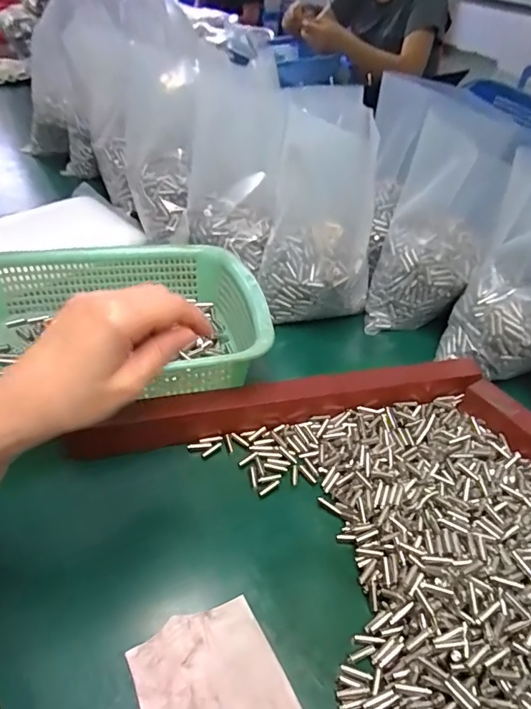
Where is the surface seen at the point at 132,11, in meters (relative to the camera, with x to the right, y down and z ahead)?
(-0.213, -0.540, 0.835)

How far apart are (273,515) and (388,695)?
148 mm

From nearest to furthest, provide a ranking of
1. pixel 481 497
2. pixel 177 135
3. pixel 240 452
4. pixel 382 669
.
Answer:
1. pixel 382 669
2. pixel 481 497
3. pixel 240 452
4. pixel 177 135

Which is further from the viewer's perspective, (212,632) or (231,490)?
(231,490)

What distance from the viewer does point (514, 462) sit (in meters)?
0.390

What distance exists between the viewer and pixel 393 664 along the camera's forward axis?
0.273 m

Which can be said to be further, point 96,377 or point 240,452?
point 240,452

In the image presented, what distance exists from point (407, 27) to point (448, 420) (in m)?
1.222

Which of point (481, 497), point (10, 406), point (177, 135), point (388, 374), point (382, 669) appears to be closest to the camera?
point (10, 406)

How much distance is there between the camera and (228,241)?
1.875 feet

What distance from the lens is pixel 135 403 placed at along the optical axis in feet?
1.325

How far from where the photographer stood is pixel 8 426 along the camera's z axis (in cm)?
23.7

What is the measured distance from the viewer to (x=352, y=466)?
1.294ft

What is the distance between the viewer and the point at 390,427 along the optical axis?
44.2 cm

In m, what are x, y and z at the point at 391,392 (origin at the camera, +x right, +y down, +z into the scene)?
(0.127, 0.045, 0.459)

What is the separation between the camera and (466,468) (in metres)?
0.381

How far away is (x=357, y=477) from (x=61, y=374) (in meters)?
0.253

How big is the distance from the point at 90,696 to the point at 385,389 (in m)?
0.341

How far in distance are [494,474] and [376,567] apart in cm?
13.9

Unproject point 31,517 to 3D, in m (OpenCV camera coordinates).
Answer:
(-0.164, 0.120, 0.321)

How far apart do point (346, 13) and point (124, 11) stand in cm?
85.1

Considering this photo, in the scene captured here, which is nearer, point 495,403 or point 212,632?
point 212,632

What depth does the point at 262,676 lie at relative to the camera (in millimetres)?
268
